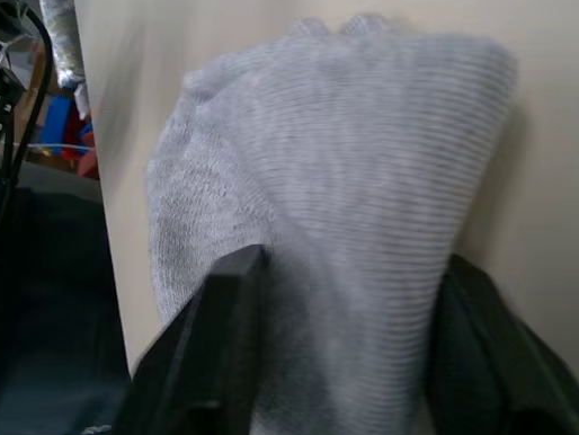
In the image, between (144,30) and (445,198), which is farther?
(144,30)

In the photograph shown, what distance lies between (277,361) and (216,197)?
0.052m

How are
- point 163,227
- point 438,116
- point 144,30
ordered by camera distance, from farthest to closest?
point 144,30, point 163,227, point 438,116

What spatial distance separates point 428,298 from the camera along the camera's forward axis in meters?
0.071

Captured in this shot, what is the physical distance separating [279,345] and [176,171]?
0.246ft

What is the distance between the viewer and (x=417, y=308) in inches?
2.77

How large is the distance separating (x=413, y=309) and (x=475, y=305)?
1.0cm

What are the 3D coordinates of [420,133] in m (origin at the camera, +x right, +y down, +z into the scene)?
(0.020, -0.013, 0.067)

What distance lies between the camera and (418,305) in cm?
7.0

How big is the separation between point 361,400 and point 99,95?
0.380m

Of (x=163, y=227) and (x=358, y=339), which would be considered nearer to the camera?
(x=358, y=339)

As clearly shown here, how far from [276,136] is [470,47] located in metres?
0.040

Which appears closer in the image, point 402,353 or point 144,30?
point 402,353

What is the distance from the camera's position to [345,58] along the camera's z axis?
0.261ft

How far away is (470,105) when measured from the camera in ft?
0.216

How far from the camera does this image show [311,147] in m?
0.081

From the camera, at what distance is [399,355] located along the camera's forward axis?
71mm

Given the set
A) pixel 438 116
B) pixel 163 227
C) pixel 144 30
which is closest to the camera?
pixel 438 116

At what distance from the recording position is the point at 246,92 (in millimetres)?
104

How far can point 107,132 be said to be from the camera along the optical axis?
1.131 feet

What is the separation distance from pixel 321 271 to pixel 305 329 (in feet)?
0.039

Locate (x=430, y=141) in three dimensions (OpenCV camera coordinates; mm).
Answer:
(22, -12, 66)

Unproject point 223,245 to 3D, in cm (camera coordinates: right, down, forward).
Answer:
(-1.7, 0.7, 11.6)
